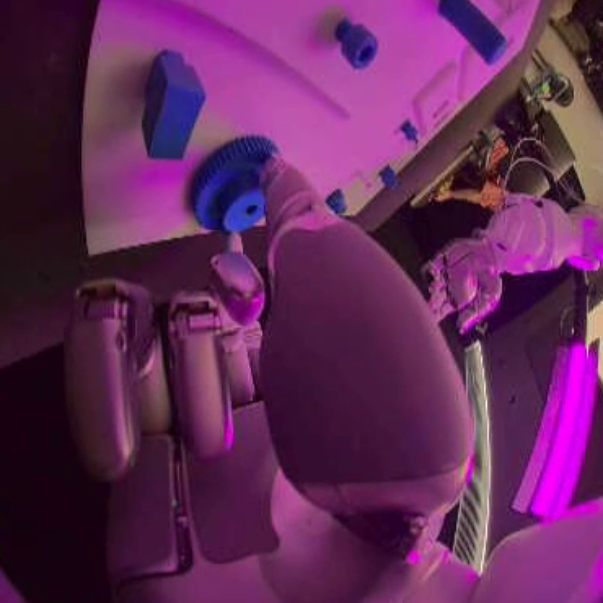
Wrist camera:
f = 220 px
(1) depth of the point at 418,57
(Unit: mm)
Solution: approx. 98 millimeters
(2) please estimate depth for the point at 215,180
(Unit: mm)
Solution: approx. 102 millimeters
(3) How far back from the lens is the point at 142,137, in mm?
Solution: approx. 64 millimeters
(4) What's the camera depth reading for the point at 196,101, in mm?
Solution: approx. 48 millimeters
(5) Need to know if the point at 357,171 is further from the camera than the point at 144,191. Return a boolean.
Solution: true
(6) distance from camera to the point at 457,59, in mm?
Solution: approx. 120 millimeters
